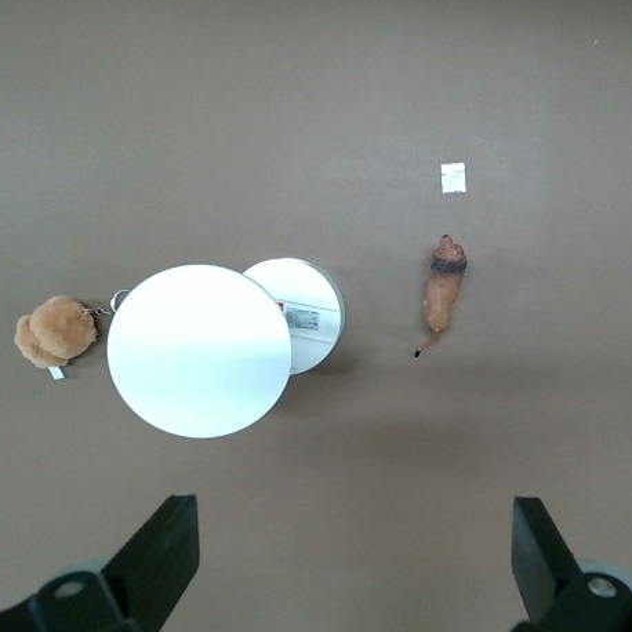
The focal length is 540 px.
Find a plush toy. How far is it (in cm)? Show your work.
Position in the image: (57, 334)
Edge pixels: (24, 353), (88, 311)
Size in pixels = sqrt((88 - 24)**2 + (353 - 311)**2) = 77 px
True size ~ 7.4 cm
Depth = focal length * true size / size in pixels = 540 * 7.4 / 77 = 51.9 cm
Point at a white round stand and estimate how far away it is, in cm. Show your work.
Position in the image: (301, 287)
Edge pixels: (281, 258), (326, 355)
Size in pixels = sqrt((326 - 281)**2 + (355 - 258)**2) = 107 px
True size ~ 10.5 cm
Depth = focal length * true size / size in pixels = 540 * 10.5 / 107 = 53.0 cm
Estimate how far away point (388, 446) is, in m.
0.579
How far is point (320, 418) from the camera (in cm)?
57.8
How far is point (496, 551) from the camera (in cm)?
58.9
